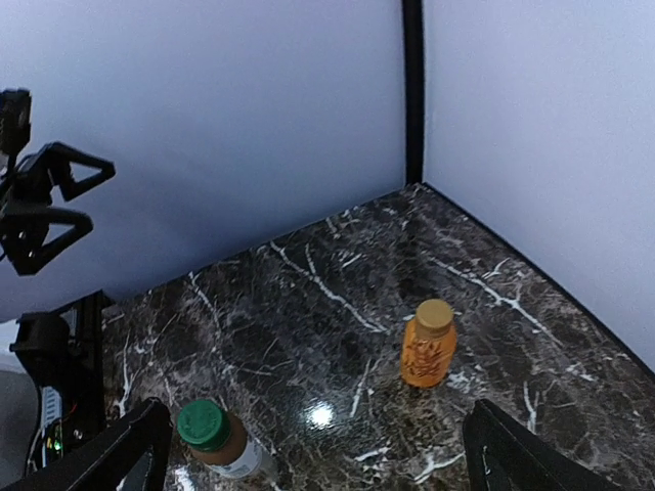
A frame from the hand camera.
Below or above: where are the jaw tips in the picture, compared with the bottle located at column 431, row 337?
Below.
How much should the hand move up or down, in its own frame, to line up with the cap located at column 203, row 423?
Down: 13.3 cm.
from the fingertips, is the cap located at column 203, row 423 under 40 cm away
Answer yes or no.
Yes.
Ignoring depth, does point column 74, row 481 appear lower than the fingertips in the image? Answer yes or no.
Yes.
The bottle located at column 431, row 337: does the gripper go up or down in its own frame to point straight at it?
Down.
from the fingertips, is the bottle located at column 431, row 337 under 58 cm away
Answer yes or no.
Yes.
